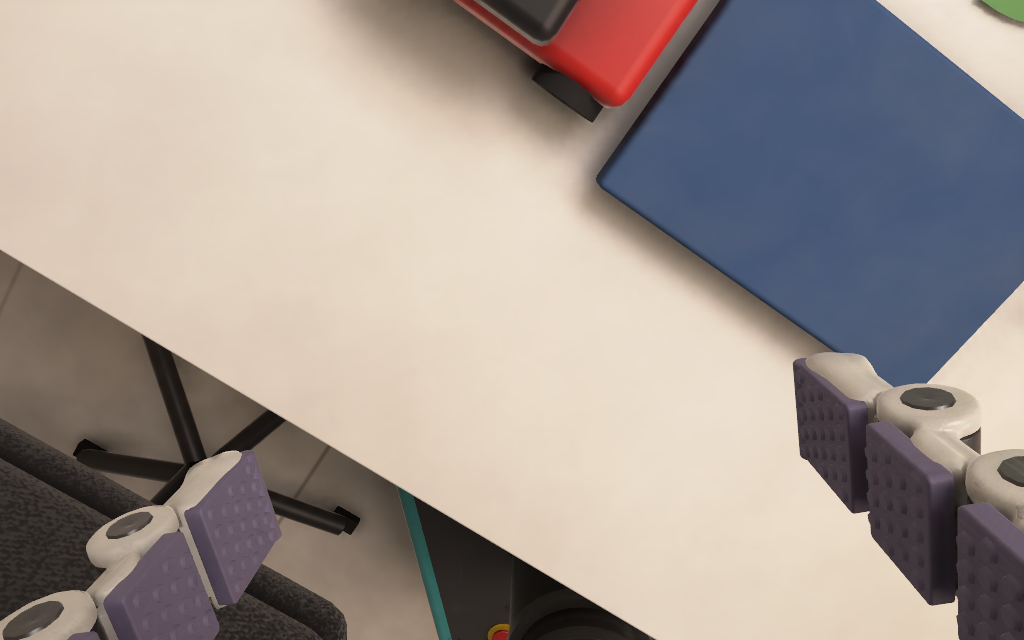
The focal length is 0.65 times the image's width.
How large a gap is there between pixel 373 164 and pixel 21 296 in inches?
45.19

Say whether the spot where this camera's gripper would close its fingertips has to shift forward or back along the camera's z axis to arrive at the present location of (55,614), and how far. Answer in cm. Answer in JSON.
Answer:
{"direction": "back", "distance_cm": 4.7}

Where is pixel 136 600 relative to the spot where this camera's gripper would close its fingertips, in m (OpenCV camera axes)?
(-0.061, 0.015, -0.042)

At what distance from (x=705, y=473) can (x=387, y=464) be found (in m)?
0.167

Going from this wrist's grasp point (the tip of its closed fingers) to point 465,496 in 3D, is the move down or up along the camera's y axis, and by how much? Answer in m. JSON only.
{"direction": "down", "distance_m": 0.066}

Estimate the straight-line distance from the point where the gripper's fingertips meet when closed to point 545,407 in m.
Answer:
0.198

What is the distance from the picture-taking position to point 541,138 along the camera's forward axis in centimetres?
30.5

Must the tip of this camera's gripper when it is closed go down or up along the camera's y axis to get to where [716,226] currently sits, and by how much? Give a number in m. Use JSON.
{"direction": "up", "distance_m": 0.069}

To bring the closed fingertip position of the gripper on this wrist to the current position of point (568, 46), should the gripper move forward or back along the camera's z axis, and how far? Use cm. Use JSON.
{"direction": "forward", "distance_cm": 11.2}

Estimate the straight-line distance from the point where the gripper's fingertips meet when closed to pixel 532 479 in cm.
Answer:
21.7

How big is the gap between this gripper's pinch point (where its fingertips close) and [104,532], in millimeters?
81

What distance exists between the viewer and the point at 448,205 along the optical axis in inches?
12.40

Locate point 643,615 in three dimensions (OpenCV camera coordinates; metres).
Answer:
(0.074, 0.167, 0.380)

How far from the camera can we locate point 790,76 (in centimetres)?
27.3

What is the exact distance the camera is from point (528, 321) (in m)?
0.331

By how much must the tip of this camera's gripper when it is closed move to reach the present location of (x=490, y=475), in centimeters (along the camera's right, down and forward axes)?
(-1.4, 5.4, 21.0)

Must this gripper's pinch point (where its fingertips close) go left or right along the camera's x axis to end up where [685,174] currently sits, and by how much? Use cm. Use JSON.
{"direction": "right", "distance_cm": 7.1}

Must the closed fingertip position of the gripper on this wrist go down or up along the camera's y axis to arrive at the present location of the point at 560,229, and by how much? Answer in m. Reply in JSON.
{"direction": "up", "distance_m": 0.071}

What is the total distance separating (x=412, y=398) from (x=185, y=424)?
928mm

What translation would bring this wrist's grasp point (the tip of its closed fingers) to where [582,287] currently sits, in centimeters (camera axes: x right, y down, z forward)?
(3.2, -4.4, 17.8)
